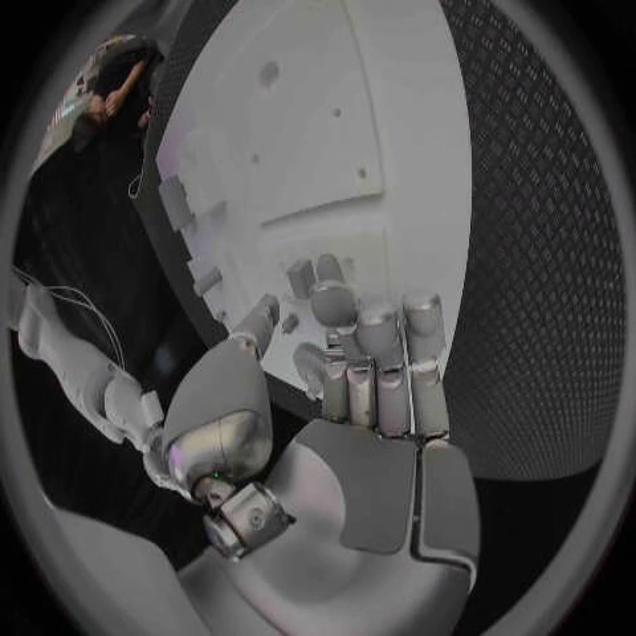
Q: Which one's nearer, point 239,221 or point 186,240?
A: point 239,221
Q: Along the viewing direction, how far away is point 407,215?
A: 0.096 meters
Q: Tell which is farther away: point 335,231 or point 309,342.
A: point 309,342
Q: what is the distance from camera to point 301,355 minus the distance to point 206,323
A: -0.209 meters
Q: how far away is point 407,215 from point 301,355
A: 0.165 meters
